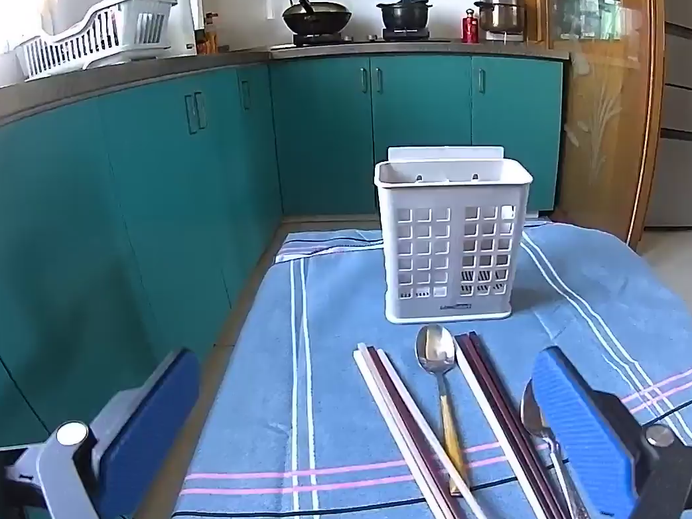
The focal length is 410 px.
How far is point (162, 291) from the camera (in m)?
0.802
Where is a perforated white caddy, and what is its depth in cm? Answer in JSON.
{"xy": [453, 243], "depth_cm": 38.5}
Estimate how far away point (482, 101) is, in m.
1.615
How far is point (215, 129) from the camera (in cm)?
108.8
